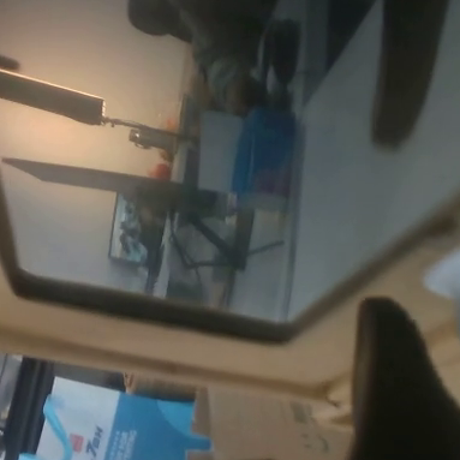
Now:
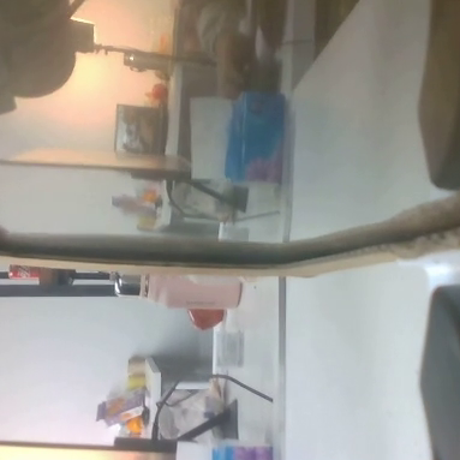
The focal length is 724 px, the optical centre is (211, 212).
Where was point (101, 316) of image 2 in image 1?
out of view
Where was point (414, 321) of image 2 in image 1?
out of view
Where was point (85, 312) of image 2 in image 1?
out of view
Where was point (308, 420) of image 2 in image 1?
out of view
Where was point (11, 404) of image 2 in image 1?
out of view
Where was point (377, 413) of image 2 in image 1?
out of view
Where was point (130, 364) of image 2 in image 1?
out of view
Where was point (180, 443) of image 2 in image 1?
out of view
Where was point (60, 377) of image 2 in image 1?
out of view
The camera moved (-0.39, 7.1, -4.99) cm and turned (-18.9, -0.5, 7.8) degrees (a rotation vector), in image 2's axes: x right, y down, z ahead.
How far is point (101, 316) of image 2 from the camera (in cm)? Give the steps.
Match in image 1: out of view, so can't triangulate
Depth by eye ≈ 394.1 cm
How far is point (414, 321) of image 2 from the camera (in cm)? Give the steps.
Match in image 1: out of view, so can't triangulate
Depth by eye ≈ 57.2 cm
